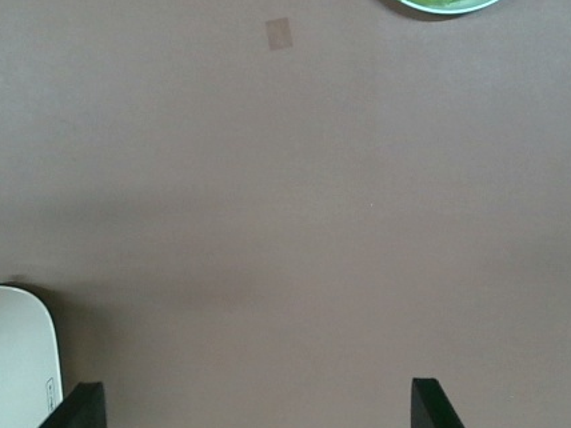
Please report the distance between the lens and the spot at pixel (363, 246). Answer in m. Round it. The depth is 0.56 m.
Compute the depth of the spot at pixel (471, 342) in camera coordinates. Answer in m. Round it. 0.58 m from the camera.
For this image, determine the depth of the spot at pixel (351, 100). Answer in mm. It's about 532 mm away.
